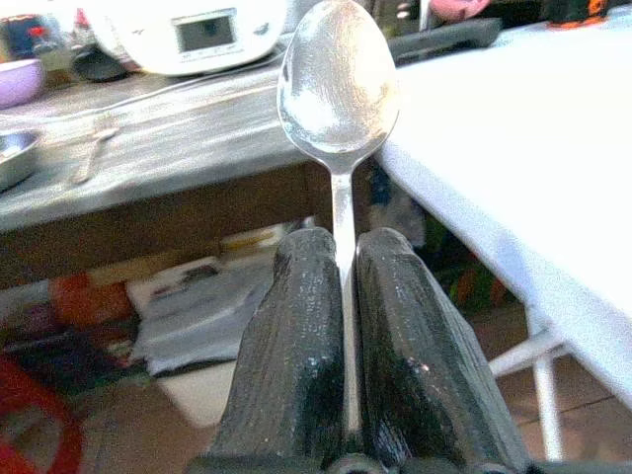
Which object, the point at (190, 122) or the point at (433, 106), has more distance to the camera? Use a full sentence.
From the camera's viewpoint, the farther of the point at (190, 122) and the point at (433, 106) is the point at (190, 122).
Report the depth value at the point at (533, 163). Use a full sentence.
The estimated depth of the point at (533, 163) from the camera is 25.6 cm.
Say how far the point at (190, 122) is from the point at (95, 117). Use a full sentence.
From the point at (190, 122) to the point at (95, 117) it is 20.3 cm.
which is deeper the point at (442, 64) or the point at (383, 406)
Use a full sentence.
Comparing how far the point at (442, 64) and the point at (383, 406) are from the camera, the farther is the point at (442, 64).
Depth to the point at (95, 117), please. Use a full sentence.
Measured from the camera, the point at (95, 117) is 57.6 cm away.
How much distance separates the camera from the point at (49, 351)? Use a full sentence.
The point at (49, 351) appears at a camera distance of 100.3 cm.
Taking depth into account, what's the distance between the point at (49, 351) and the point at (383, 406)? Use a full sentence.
The distance separating the point at (49, 351) and the point at (383, 406) is roughly 119.0 cm.
